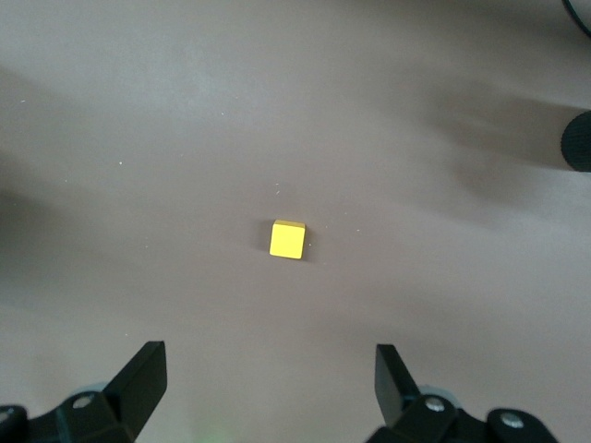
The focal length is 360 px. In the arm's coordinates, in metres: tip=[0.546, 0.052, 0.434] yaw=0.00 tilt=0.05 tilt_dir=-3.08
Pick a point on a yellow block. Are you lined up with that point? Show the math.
Yellow block: pixel (288, 234)
Going straight down, the gripper lands at: (302, 231)
Error right in the picture ≈ -0.021 m
Error up in the picture ≈ -0.006 m
Picture right, in the arm's axes = (cos(yaw), sin(yaw)) = (cos(0.00), sin(0.00)) = (1.000, 0.000)
Picture up, in the arm's axes = (-sin(yaw), cos(yaw)) = (0.000, 1.000)
Move = error right × picture right + error up × picture up = -0.021 × (1.000, 0.000) + (-0.006) × (0.000, 1.000) = (-0.021, -0.006) m
Target = tip + move = (0.546, 0.052) + (-0.021, -0.006) = (0.525, 0.046) m
Distance to move = √((-0.021)² + (-0.006)²) = 0.022 m
Lined up (within 0.02 m)? 0.022 ≥ 0.02, so no
